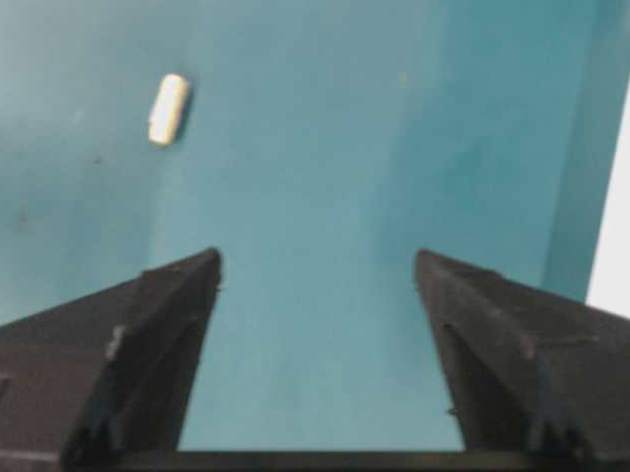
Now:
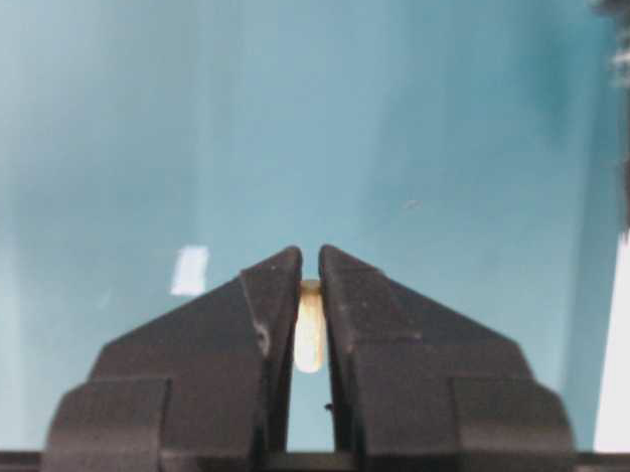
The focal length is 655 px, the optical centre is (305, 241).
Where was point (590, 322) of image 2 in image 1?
[588, 244]
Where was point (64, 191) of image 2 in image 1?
[98, 4]
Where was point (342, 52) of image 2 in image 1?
out of view
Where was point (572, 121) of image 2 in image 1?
[593, 39]
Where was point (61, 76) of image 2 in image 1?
out of view
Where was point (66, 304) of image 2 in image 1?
[71, 112]
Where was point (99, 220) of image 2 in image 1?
[123, 38]
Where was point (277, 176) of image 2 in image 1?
[301, 33]
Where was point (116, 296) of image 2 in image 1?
[120, 114]
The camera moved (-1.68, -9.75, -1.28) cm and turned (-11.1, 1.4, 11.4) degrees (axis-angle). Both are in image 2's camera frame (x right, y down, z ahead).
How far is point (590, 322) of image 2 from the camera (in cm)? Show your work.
Match in image 1: (588, 244)
Lens distortion: small
Corrected for the turn = (588, 244) rotated by (11.1, -1.4, -11.4) degrees = (559, 61)
Disparity in y = 61 - 322 = -261 px
Pixels from centre = 61 - 241 = -180 px
Depth = (focal length × move down - pixels from centre × move ahead) / disparity = (655 × (-9.75) - (-180) × (-1.28)) / (-261) = (-6386.25 - 230.4) / (-261) = -6616.65 / (-261) = 25.4 cm
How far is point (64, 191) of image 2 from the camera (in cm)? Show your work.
Match in image 1: (98, 4)
Lens distortion: small
Corrected for the turn = (98, 4) rotated by (11.1, -1.4, -11.4) degrees = (0, -100)
Disparity in y = -100 - 191 = -291 px
Pixels from centre = -100 - 241 = -341 px
Depth = (focal length × move down - pixels from centre × move ahead) / disparity = (655 × (-9.75) - (-341) × (-1.28)) / (-291) = (-6386.25 - 436.48) / (-291) = -6822.73 / (-291) = 23.4 cm
